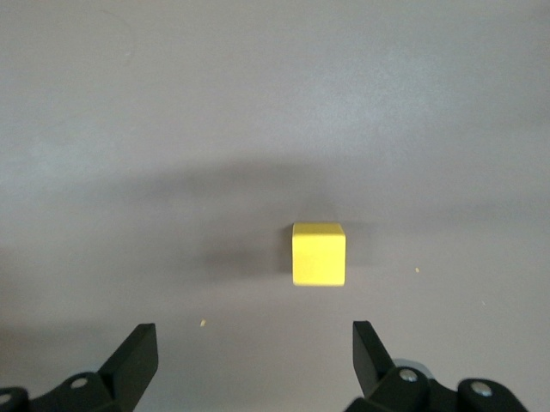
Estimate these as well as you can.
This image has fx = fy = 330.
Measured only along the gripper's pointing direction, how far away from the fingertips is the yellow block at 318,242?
About 0.146m.

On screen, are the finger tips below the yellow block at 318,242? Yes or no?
Yes.

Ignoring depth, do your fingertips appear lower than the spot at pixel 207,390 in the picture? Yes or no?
No.

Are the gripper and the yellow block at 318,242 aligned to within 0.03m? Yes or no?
no

